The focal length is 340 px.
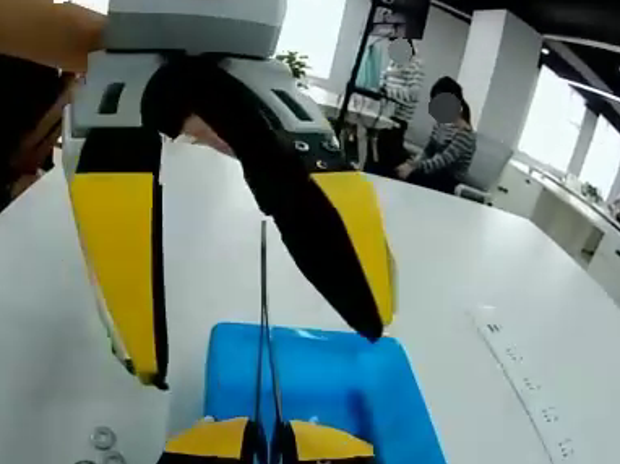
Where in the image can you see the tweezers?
(266, 341)

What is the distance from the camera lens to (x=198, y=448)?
0.07 meters

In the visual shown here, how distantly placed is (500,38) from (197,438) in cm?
442.5

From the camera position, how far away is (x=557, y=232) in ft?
8.28

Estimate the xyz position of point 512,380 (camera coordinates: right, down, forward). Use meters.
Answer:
(0.209, 0.141, 0.278)

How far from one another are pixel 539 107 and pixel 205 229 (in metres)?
5.44

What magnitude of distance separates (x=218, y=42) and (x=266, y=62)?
0.96 inches

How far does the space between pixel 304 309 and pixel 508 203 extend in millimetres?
3192

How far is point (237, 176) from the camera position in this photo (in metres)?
0.55

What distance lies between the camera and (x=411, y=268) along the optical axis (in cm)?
42.0

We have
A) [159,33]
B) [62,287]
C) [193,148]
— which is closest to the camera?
[159,33]

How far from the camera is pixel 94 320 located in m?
0.22

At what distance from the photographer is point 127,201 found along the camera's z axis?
7.6cm

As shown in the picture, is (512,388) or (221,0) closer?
(221,0)

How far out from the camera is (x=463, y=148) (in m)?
1.87

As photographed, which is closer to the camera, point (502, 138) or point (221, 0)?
point (221, 0)

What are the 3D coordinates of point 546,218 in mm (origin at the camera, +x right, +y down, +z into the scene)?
(2080, -175, 2491)

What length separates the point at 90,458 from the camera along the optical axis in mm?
129
